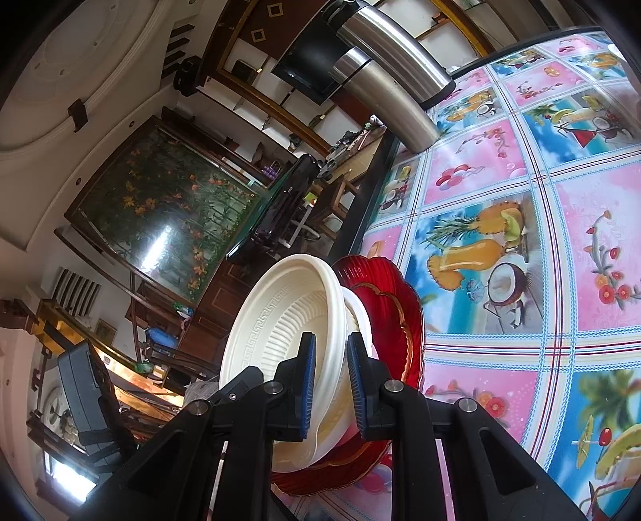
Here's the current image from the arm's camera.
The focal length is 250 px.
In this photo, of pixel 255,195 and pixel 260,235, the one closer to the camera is pixel 260,235.
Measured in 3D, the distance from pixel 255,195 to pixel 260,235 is 2.0 m.
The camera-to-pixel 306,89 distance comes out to 2.1 m.
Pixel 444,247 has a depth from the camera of 0.2 m.
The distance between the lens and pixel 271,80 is 2.1 m.
